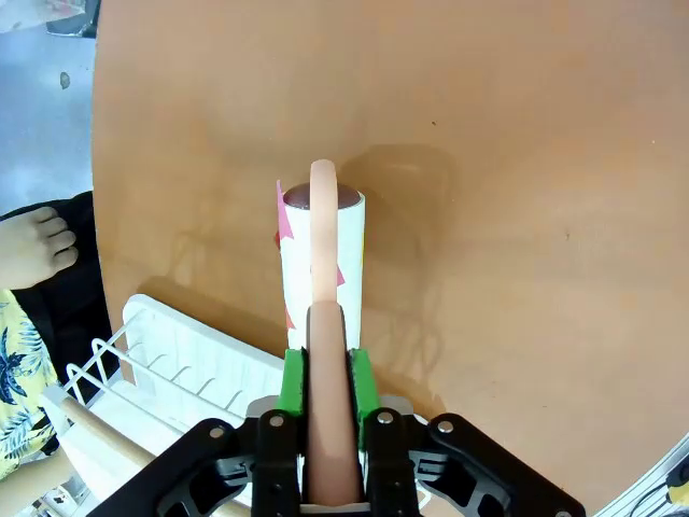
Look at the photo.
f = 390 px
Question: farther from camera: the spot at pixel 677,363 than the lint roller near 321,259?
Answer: yes

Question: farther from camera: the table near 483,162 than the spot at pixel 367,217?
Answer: no

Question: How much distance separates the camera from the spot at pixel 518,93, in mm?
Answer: 172 mm

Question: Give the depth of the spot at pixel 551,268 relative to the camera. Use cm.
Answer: 21.1 cm

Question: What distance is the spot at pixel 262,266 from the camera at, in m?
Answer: 0.275 m

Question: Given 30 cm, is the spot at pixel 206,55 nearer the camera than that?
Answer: yes

